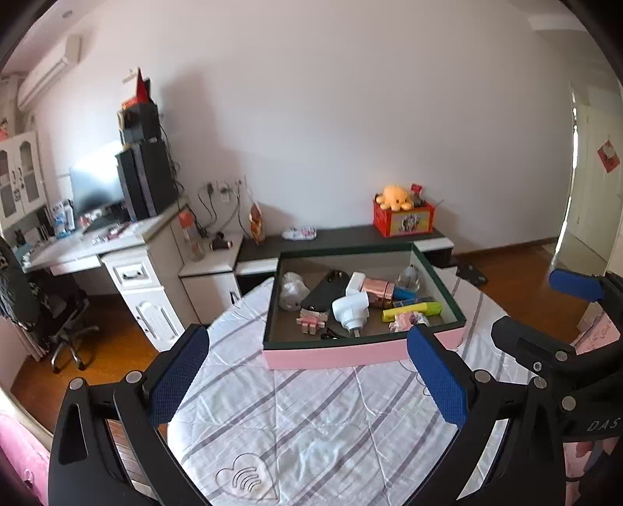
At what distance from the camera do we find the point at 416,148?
124.7 centimetres

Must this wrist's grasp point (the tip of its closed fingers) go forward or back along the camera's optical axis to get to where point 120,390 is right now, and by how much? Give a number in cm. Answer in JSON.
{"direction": "back", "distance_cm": 7.7}

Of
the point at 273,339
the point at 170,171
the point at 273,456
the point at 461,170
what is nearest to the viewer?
the point at 273,456

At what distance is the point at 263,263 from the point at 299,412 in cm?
95.7

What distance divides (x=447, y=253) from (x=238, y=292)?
3.765 ft

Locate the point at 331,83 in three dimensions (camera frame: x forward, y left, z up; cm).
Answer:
(104.5, -13.7, 93.2)

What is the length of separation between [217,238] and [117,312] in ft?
3.88

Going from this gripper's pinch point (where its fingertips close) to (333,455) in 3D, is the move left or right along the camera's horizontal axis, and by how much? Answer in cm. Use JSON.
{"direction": "right", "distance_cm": 2.9}

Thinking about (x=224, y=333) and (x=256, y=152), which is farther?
(x=256, y=152)

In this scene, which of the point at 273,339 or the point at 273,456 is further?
the point at 273,339

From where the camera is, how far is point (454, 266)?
1223 millimetres

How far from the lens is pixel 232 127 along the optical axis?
1118 mm

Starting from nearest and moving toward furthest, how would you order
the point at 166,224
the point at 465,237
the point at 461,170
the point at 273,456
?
the point at 273,456 → the point at 166,224 → the point at 461,170 → the point at 465,237

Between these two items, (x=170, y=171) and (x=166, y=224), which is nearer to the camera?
(x=166, y=224)

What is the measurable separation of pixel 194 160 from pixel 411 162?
4.216 ft

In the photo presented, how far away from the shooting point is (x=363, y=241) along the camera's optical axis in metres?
1.26

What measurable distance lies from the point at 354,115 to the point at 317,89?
0.25 meters

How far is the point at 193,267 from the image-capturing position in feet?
3.70

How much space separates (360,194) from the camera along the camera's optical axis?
4.495 feet

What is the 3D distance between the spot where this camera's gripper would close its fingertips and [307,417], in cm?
19.1

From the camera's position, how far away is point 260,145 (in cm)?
118.5

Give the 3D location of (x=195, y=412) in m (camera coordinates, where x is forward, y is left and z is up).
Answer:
(0.240, 0.144, -0.204)

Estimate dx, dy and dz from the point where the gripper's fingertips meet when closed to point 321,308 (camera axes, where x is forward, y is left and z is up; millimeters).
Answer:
(218, -23, -43)

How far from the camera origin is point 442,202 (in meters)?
1.43

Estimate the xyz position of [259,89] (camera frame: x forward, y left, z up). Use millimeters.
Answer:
(1030, 247, 885)

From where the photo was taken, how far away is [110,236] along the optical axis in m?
0.84

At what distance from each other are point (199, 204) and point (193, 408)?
1.26 m
